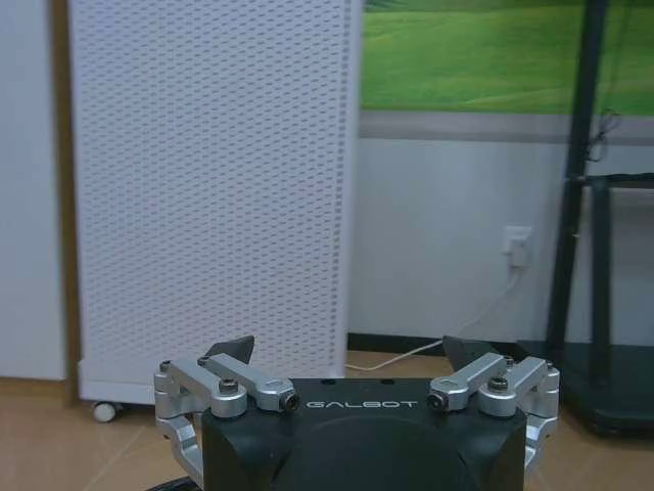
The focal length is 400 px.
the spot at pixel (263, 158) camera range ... 75.9 cm
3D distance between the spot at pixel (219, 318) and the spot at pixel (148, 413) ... 30.1 cm
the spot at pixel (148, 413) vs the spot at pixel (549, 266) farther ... The spot at pixel (549, 266)
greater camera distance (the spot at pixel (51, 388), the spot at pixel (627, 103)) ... The spot at pixel (627, 103)
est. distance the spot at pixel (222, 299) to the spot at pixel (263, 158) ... 28.8 cm
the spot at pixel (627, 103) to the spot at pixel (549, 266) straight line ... 52.5 cm
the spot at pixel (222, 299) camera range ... 80.0 cm
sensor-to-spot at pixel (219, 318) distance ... 80.5 cm
